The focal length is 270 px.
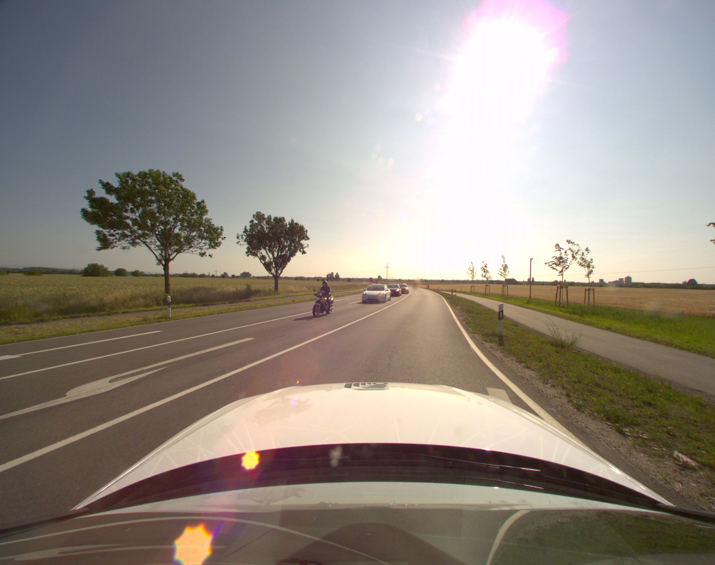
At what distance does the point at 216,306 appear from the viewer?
61.1ft

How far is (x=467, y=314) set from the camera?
43.8 feet

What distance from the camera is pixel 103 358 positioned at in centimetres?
527

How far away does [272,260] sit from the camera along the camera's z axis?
32424 mm

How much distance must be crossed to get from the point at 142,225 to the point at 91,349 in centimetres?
1945

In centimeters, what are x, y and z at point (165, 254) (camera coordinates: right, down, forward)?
(-1479, -194, 2003)

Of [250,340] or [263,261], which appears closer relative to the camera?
[250,340]

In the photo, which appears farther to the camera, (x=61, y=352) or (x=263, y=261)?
(x=263, y=261)

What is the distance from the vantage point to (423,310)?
1499 centimetres

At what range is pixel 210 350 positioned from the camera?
591 centimetres

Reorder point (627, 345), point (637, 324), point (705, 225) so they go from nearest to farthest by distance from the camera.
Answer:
point (627, 345) → point (705, 225) → point (637, 324)

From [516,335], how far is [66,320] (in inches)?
767

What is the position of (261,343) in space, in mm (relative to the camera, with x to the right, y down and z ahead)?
(-2529, 1548, 6723)

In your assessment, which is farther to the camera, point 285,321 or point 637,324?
point 637,324

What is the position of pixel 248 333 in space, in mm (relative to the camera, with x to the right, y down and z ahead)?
(-3466, 1562, 8104)

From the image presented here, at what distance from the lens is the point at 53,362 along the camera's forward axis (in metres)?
5.08

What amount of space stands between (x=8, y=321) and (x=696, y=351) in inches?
990

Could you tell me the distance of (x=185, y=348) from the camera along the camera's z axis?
615 cm

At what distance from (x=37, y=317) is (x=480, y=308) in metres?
24.4

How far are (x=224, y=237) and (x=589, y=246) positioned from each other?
106 feet

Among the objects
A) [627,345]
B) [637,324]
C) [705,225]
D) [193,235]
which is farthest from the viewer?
[193,235]

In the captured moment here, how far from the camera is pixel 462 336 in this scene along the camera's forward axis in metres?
7.71

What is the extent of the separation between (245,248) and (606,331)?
109 ft
